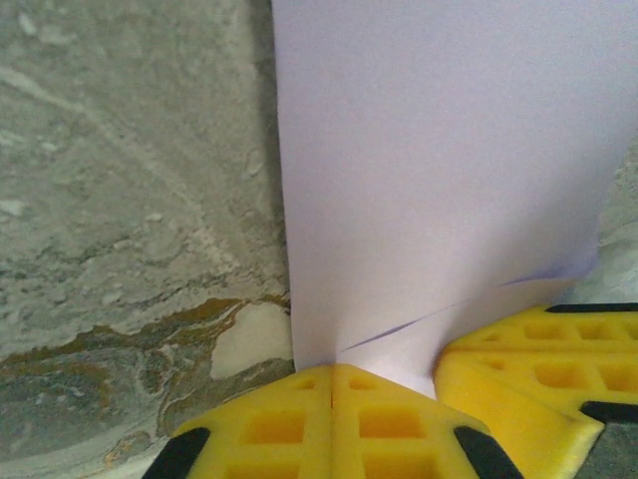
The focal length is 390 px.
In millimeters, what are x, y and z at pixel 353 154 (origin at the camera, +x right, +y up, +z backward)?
(5, 15, -69)

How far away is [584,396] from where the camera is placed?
0.082 meters

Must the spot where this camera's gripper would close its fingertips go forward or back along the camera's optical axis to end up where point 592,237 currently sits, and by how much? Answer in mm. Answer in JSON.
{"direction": "forward", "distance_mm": 24}

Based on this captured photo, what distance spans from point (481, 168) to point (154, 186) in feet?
0.214

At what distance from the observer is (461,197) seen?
0.085 meters

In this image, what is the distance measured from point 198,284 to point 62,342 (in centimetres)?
2.3

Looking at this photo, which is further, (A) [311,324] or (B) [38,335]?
(A) [311,324]

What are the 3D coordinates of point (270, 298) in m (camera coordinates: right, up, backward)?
(-0.010, -0.011, -0.076)

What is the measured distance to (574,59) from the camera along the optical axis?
8.2 cm

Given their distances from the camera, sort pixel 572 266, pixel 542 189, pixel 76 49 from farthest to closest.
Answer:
pixel 572 266, pixel 542 189, pixel 76 49

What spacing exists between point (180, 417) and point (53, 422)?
0.022 m

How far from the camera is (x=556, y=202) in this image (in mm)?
101

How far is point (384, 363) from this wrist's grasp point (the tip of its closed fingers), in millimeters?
17

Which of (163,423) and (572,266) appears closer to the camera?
(163,423)

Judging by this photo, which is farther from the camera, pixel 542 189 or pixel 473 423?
pixel 542 189

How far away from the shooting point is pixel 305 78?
0.060 m

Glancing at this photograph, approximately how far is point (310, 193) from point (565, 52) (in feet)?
0.201

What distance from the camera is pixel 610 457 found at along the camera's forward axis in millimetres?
75

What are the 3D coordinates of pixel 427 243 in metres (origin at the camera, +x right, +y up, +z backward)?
(0.023, -0.001, -0.087)

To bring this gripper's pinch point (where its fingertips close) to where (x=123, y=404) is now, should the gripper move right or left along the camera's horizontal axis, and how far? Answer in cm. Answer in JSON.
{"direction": "left", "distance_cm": 3.9}

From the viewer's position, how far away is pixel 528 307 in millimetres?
119

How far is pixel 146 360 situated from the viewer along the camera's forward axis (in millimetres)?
70

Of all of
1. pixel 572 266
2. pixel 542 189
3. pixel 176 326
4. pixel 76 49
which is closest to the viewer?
pixel 76 49

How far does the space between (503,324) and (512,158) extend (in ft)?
0.169

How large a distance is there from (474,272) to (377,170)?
0.044 meters

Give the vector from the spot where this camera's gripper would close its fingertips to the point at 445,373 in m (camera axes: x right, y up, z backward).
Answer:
(0.032, -0.001, -0.013)

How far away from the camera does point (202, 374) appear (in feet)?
0.254
